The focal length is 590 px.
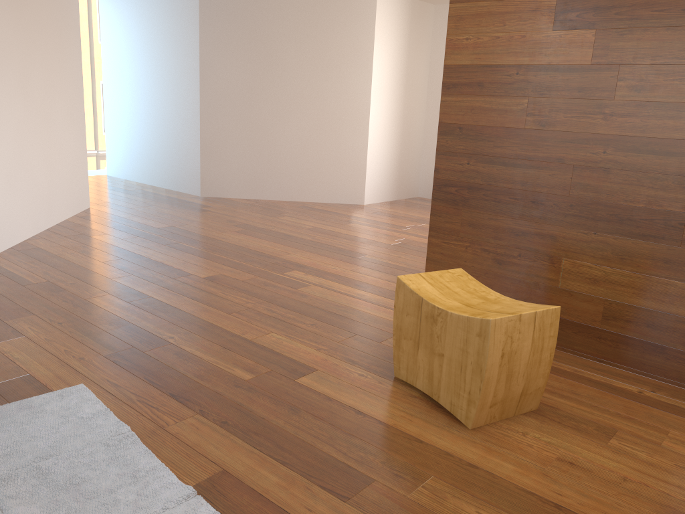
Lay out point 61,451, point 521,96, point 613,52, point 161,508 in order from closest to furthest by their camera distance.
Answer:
point 161,508 → point 61,451 → point 613,52 → point 521,96

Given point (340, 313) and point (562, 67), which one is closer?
point (562, 67)

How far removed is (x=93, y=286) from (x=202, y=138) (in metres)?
3.43

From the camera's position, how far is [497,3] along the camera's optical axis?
2788 millimetres

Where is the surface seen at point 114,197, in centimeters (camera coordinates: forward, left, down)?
(634, 244, -64)

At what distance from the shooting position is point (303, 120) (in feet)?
21.2

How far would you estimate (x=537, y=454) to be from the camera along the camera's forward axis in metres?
1.98

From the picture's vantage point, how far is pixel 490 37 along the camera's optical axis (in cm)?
284

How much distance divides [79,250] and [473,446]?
3223 mm

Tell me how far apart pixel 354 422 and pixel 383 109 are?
506 centimetres

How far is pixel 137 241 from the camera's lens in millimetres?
4514

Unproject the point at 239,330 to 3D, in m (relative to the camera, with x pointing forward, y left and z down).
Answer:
(2.89, 0.50, 0.36)

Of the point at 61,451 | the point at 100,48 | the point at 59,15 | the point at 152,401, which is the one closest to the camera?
the point at 61,451

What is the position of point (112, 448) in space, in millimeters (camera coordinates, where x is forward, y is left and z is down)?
(1867, 725, 603)

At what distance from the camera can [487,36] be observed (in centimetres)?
284

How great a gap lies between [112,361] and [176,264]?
1.52 meters

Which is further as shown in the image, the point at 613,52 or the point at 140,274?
the point at 140,274

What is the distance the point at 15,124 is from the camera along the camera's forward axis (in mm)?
4156

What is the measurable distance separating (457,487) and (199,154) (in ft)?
18.0

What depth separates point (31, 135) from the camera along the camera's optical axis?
442cm

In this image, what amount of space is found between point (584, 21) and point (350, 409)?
191 cm

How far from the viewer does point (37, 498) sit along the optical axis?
1623 mm

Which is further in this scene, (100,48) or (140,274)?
(100,48)
